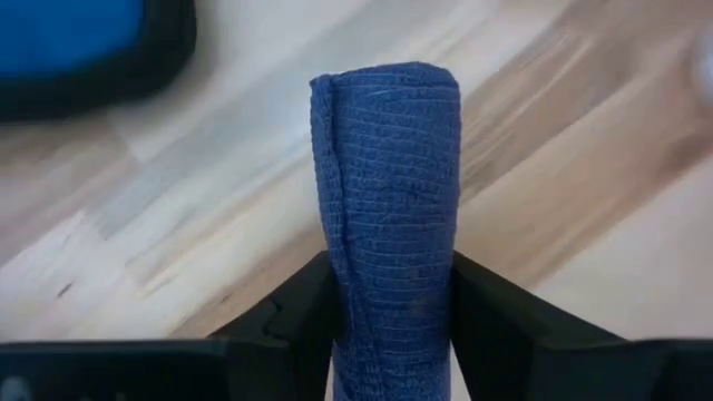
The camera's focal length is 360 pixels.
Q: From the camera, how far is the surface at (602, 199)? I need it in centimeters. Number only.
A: 14
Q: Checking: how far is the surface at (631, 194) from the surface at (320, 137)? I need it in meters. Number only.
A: 0.13
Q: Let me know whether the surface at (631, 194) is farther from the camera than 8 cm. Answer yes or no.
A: yes
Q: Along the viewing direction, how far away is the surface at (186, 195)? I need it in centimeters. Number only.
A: 14
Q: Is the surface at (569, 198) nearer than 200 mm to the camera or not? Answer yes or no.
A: yes
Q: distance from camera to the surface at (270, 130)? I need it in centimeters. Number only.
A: 14
